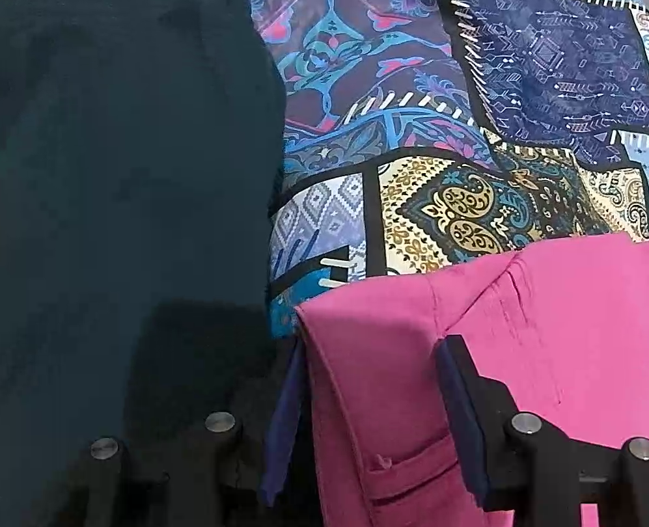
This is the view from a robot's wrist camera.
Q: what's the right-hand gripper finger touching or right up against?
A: the pink fabric
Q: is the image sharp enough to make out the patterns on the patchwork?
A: Yes, the patchwork patterns are clear enough to make out.
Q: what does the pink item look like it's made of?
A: It looks like woven fabric.
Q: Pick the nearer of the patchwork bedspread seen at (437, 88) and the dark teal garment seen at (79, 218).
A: The dark teal garment.
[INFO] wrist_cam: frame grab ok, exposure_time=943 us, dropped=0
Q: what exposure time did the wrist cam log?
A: The logged exposure time was 943 us.
